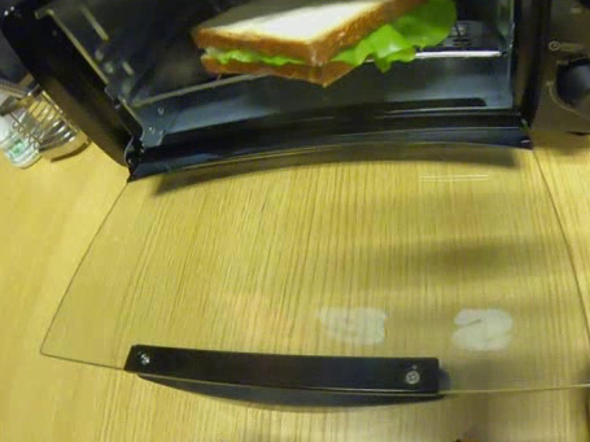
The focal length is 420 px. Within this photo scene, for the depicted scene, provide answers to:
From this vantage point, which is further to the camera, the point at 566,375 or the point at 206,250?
the point at 206,250

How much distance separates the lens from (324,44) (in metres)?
0.168

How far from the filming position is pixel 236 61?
7.79 inches

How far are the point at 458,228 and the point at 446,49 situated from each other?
11.0 cm

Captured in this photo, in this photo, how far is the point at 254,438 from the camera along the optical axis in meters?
0.179

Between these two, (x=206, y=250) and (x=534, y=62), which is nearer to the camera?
(x=534, y=62)

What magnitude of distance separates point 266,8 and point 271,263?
0.536 feet

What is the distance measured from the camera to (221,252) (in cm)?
25.2

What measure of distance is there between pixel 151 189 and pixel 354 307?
0.186 meters

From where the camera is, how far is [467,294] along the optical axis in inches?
7.53

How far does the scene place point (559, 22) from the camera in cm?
14.5

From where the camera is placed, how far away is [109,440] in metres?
0.203

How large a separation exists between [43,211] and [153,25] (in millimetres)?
209

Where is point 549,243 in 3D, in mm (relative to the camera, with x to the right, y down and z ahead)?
(131, 9, 193)

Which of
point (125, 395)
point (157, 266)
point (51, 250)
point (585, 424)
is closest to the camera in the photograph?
point (585, 424)

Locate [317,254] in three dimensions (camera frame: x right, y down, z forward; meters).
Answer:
(0.012, 0.021, 0.230)

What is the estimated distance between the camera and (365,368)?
0.480ft

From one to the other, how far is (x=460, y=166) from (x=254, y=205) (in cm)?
12.9

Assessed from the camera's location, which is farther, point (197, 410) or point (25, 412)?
point (25, 412)

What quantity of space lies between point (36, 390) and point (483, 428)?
29.0 cm

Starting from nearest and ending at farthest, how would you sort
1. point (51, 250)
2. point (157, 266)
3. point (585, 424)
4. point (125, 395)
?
point (585, 424)
point (125, 395)
point (157, 266)
point (51, 250)

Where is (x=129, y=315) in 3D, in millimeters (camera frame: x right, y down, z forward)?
(-105, 64, 246)

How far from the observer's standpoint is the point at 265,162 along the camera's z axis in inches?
11.14
